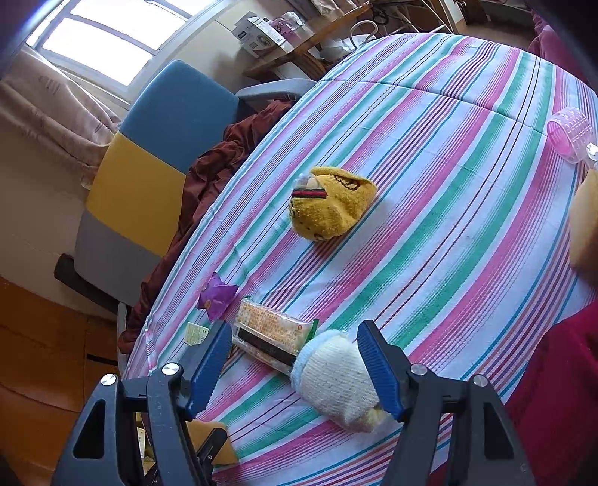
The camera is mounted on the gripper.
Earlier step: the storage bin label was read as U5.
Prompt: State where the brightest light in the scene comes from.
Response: The window at the upper left

Prompt: What's the z-distance of the spot at pixel 128,375 from the camera? Round it.
Response: about 51 cm

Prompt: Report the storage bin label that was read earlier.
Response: U5

Prompt: At what distance from the camera does the white sock located at 336,378 appear? Round it.
Response: about 13 cm

Prompt: Would the cracker pack located at 274,336 be more than 10 cm from the camera in this shot? (Y/N)
Response: Y

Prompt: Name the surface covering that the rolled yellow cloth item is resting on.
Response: A striped cloth

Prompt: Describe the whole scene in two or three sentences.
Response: A two-fingered gripper with blue pads reaches over a surface covered in a striped pink, green and white cloth. On it are a rolled yellow cloth item, a white rolled cloth item, a clear snack packet, a purple item and a pink transparent container. A blue, yellow and grey chair stands beside it, with a window and a cluttered wooden table in the background.

